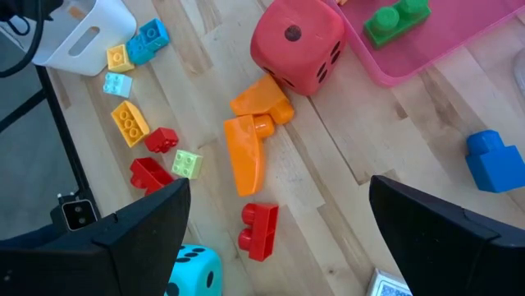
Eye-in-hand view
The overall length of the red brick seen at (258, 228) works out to 66 mm.
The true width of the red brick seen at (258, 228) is 41 mm.
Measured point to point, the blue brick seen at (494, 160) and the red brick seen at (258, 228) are 248 mm apart.
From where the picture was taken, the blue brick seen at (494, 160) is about 253 mm away.
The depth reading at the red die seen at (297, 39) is 266 mm.
